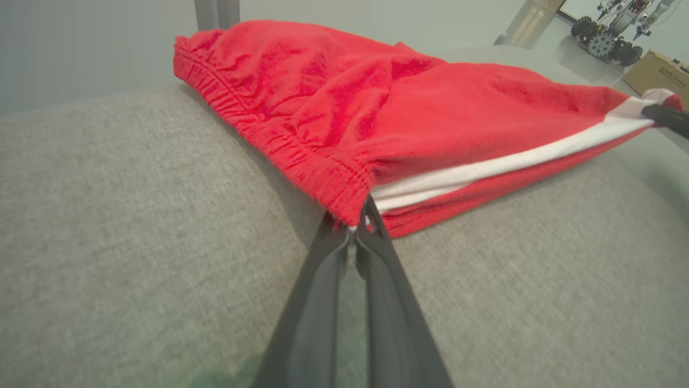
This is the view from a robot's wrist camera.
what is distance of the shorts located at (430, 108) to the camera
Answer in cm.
The shorts located at (430, 108) sits about 17.9 centimeters away.
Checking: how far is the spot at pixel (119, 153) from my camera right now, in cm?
12.1 centimeters or so.
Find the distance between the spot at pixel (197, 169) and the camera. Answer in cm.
The depth is 12.3 centimeters.
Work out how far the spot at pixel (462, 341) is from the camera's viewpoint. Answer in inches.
The depth is 3.9 inches.
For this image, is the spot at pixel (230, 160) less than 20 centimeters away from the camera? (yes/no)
yes
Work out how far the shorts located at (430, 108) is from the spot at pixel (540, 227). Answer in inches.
Around 3.9 inches.
